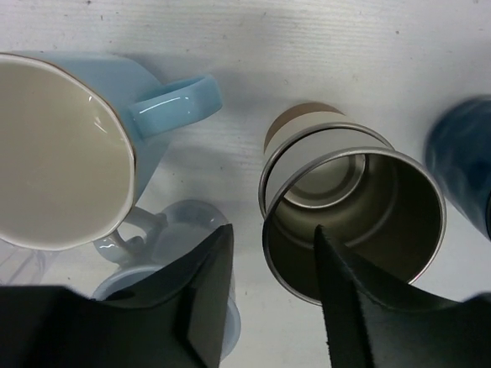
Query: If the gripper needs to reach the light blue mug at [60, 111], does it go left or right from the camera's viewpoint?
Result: left
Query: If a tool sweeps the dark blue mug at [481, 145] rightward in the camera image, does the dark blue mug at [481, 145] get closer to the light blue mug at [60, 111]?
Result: no
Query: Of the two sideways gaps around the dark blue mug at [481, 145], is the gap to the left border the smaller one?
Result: no
